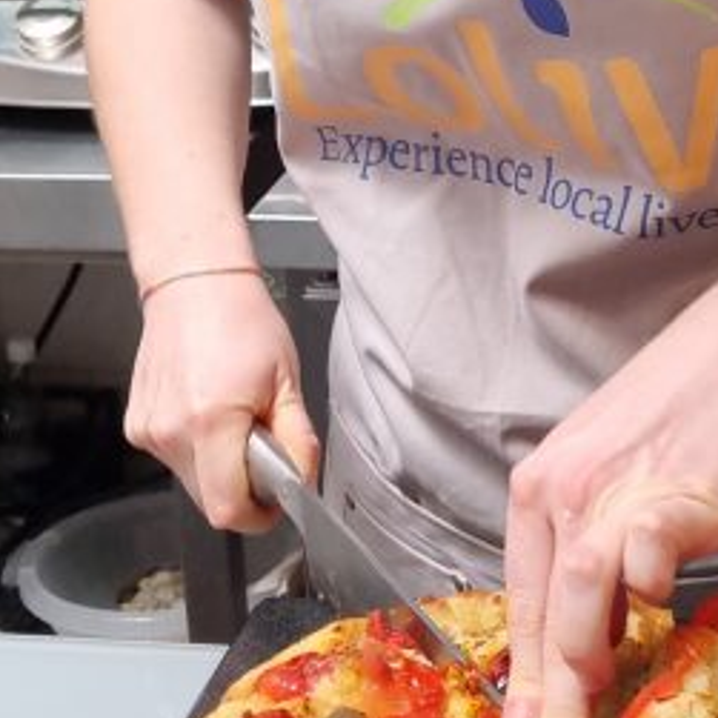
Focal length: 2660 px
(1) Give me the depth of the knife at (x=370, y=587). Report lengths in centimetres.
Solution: About 117.1 centimetres from the camera.
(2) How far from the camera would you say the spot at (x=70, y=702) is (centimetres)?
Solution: Roughly 128.6 centimetres.
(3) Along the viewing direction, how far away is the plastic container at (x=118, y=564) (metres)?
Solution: Somewhere near 2.243 metres.
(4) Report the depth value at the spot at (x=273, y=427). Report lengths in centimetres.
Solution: It's 122.3 centimetres away.
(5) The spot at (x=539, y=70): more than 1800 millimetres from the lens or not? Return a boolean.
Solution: false
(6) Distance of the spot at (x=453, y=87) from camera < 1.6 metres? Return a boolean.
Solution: true
